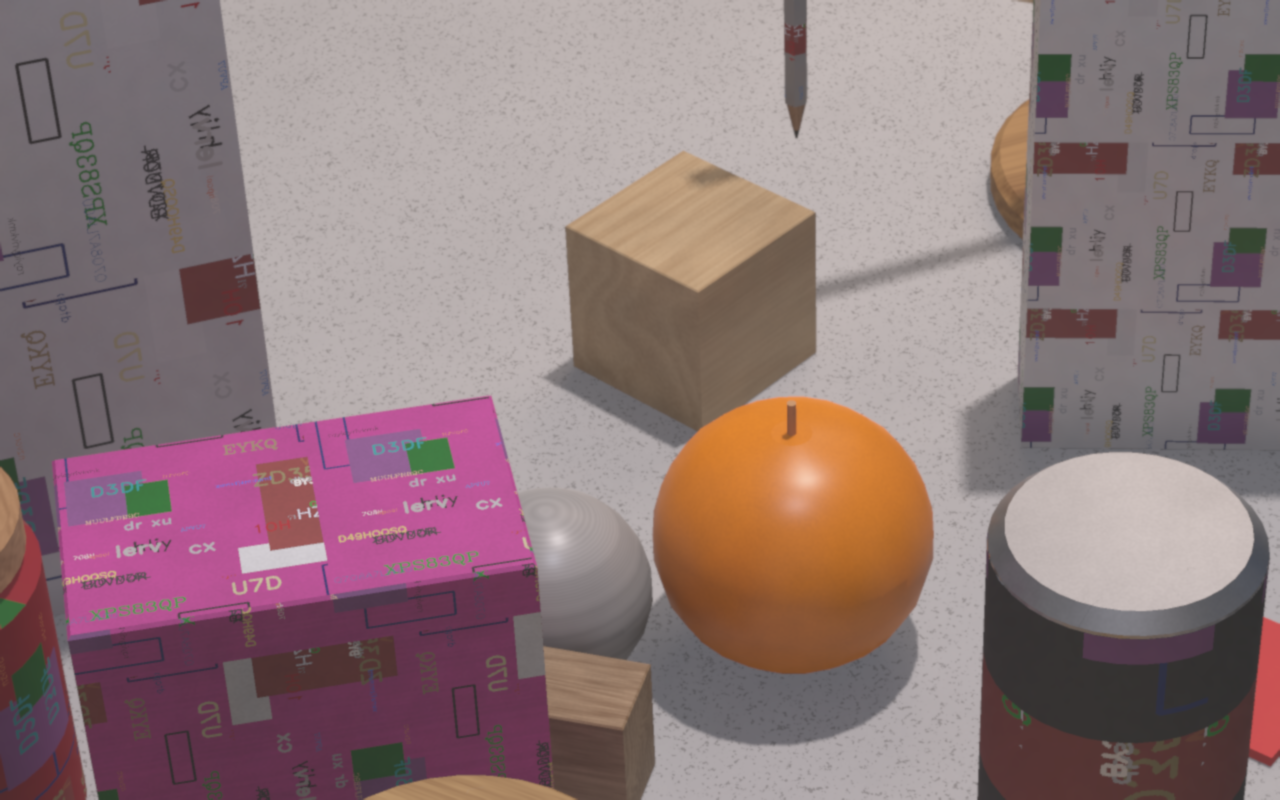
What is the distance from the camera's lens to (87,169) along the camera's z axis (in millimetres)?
858

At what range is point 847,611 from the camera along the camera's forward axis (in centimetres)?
87.1

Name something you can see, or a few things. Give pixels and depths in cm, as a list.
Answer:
- block (692, 289): 96.5 cm

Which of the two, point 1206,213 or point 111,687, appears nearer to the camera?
point 111,687

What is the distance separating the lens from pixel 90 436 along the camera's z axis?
908mm

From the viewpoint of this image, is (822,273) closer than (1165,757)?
No

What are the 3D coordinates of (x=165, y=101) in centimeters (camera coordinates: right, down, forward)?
(-12.4, -7.8, 85.3)

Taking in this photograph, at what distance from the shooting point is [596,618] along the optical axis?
87.4cm

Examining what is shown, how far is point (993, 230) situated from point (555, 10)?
211 mm

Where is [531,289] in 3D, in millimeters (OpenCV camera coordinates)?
(-35, -36, 1061)

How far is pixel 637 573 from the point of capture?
34.83 inches

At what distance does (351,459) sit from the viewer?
75.1 cm

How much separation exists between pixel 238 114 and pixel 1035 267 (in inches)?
13.20

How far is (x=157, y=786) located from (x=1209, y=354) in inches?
14.53

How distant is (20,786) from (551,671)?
140mm

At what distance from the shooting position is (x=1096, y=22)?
0.89 meters

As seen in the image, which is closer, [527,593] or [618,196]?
[527,593]

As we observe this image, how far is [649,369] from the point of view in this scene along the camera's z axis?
999 millimetres
